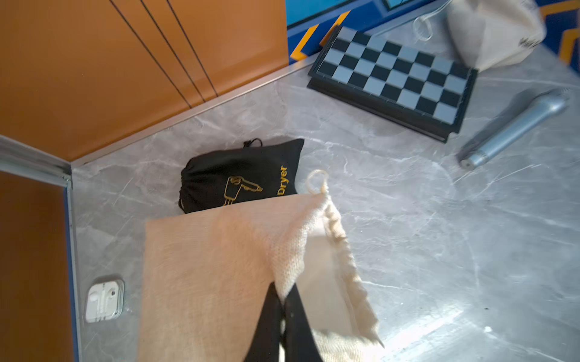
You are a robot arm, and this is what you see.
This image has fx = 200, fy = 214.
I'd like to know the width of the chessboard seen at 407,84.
16.2 centimeters
